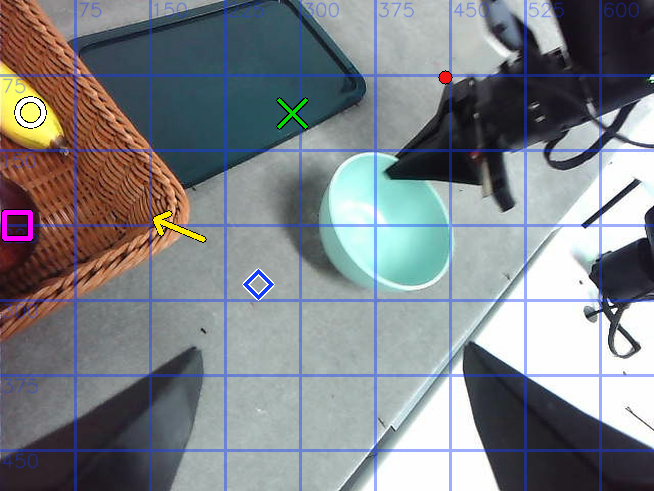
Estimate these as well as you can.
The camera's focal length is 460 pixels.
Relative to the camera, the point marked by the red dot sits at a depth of 60.3cm.
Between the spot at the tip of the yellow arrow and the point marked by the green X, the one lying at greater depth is the point marked by the green X.
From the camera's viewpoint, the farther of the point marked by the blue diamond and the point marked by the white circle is the point marked by the blue diamond.
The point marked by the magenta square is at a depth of 27.6cm.
